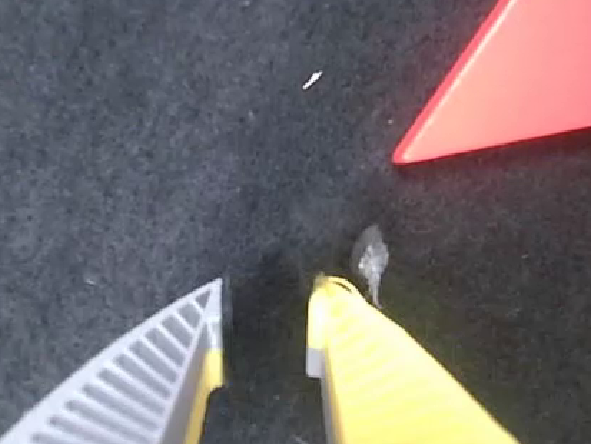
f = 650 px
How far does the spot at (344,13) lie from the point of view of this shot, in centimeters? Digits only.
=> 12.5
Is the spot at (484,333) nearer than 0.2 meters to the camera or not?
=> Yes.
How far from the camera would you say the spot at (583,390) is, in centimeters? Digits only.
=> 14.2
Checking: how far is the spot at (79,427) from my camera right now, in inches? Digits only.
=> 3.6
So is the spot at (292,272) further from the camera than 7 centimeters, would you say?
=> Yes.
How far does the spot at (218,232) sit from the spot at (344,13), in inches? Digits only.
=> 2.0
